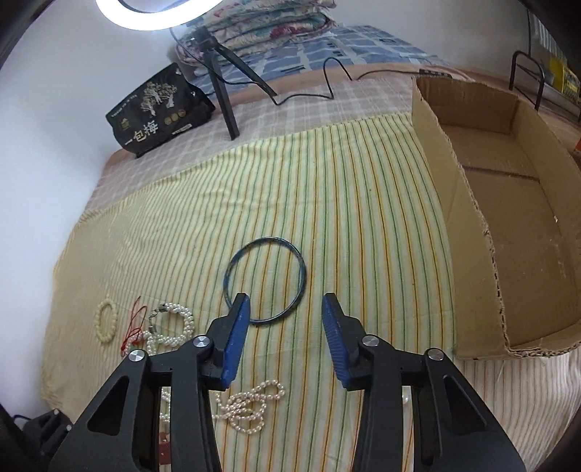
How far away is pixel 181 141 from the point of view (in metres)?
0.369

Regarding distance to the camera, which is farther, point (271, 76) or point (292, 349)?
point (271, 76)

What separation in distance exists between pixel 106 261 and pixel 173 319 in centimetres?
19.3

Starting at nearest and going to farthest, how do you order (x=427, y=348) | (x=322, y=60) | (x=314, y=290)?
(x=427, y=348) < (x=314, y=290) < (x=322, y=60)

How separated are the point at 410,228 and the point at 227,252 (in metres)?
0.156

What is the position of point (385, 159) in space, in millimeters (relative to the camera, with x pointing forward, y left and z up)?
(194, -97, 81)

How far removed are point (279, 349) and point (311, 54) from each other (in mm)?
791

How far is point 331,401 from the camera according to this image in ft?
0.374

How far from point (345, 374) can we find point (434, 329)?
0.090 m

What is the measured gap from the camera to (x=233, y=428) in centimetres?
11.8

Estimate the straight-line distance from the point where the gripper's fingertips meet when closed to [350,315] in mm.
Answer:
45

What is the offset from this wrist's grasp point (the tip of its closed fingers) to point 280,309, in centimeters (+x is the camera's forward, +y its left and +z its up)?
(2.6, 0.5, -1.3)

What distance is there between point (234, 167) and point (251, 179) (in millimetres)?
39

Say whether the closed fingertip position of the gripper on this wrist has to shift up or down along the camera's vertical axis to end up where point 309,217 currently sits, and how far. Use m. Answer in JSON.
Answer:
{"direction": "up", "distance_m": 0.057}

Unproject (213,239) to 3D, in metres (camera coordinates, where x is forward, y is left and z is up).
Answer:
(0.208, 0.070, 0.002)

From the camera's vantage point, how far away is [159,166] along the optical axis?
1.116 feet

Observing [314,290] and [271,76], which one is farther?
[271,76]

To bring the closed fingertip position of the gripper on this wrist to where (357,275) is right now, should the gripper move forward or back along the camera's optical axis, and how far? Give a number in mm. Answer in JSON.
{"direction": "forward", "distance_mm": 22}

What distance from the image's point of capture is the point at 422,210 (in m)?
0.156

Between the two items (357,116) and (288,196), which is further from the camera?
(357,116)

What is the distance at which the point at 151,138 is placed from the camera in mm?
386

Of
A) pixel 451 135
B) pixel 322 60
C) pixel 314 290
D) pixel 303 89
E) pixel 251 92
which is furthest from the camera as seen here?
pixel 322 60

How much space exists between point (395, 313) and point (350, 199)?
100mm

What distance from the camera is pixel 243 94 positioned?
396 millimetres

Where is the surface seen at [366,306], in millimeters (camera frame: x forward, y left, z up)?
(138, -54, -44)

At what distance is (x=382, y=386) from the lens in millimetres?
53

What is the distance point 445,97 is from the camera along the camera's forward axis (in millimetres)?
162
